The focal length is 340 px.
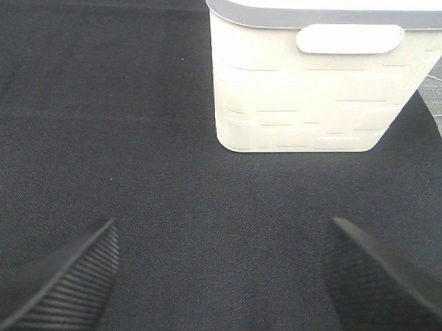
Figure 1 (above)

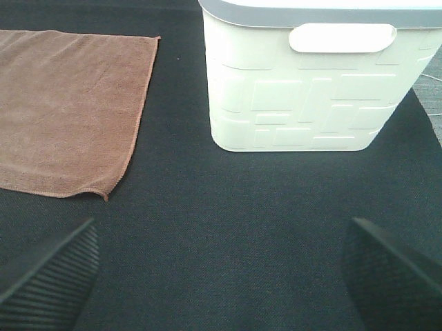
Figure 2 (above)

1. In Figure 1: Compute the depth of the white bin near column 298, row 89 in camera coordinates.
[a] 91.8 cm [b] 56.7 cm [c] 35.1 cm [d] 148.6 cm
[c]
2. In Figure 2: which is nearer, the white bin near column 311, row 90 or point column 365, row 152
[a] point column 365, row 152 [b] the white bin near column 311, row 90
[b]
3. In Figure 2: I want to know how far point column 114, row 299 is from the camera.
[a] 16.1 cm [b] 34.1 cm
[b]
